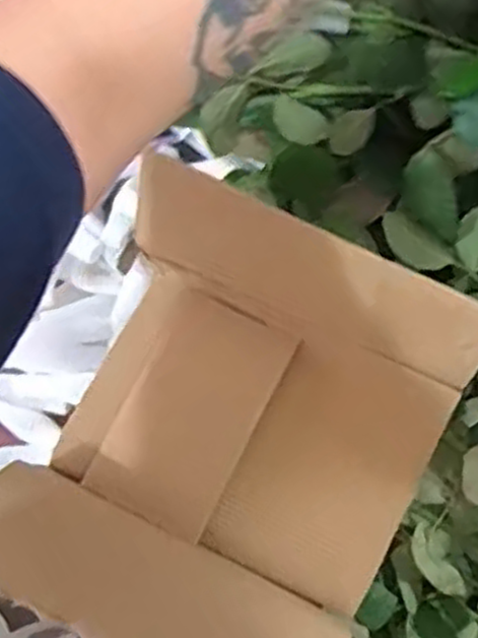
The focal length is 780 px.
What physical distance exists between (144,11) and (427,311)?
0.21 meters

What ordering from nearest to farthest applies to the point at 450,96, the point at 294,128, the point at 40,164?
the point at 40,164
the point at 450,96
the point at 294,128

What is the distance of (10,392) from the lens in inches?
24.37

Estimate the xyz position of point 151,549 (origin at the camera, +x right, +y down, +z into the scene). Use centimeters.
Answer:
(-5.2, 13.8, 47.0)

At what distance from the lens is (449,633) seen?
475 millimetres

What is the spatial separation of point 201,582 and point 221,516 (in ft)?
0.13

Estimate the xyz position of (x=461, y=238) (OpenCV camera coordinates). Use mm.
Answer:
(142, -51, 494)

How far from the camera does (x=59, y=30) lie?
0.953 feet

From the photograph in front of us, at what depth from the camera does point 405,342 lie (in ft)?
1.41

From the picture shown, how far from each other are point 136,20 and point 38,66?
43 mm

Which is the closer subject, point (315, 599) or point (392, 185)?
point (315, 599)

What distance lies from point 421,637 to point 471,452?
137 mm

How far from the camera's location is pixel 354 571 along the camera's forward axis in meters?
0.47

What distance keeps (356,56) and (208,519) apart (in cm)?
32.7

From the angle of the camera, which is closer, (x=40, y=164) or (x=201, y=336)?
(x=40, y=164)

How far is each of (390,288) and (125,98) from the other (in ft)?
0.58

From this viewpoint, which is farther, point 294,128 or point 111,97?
point 294,128

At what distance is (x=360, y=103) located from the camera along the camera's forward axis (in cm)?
53.3

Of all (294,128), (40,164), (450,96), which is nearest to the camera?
(40,164)

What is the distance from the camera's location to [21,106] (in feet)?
0.91

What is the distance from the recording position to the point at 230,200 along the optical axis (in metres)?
0.41

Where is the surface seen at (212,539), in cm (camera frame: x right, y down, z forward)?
(-1.6, 13.6, 48.0)

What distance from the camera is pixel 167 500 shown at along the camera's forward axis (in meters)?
0.48
